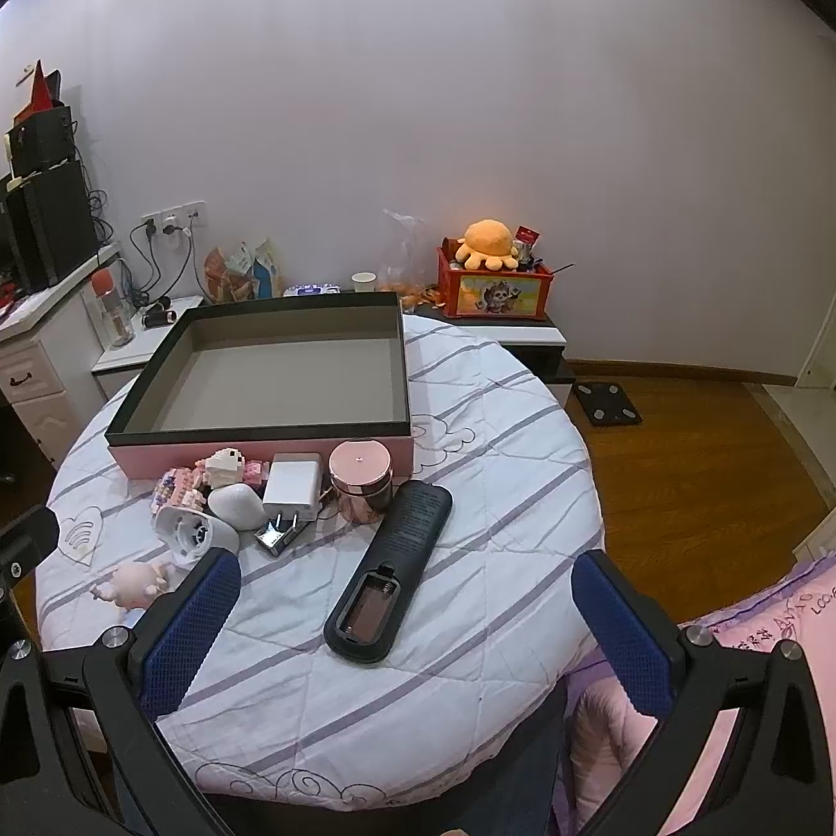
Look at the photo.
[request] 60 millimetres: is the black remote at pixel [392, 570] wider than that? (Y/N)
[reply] N
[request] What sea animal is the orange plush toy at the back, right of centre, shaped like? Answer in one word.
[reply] Octopus
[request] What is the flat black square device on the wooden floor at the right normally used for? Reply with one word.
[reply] Weighing
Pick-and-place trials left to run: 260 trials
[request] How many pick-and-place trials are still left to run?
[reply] 260 trials
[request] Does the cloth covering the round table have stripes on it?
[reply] Yes, it does.
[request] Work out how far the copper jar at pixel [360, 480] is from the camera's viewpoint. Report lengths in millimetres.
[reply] 259
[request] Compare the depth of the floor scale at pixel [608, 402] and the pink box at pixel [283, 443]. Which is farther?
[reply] floor scale
